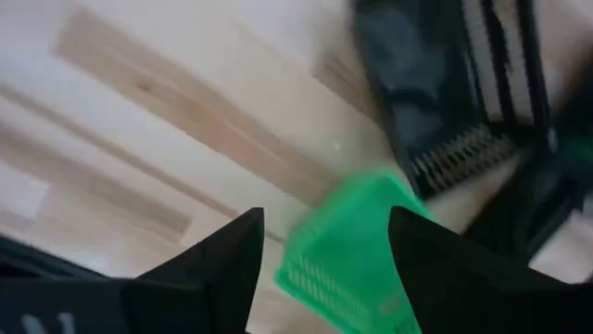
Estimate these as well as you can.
**Question:** in the image, relative to the green basket located at (336, 274), is the black basket located at (449, 50) left or right?
**Answer:** Right

**Question:** The gripper should steer clear of the black basket located at (449, 50). Does that mean moving down or up in the image?
**Answer:** Down

**Question:** Quick check: if the gripper pushes 41 cm straight ahead, do the fingertips go beyond the black basket located at (449, 50)? (yes/no)
**Answer:** Yes

**Question:** Which direction on screen, down or up, brings the green basket located at (336, 274) to the black basket located at (449, 50)?
**Answer:** Up

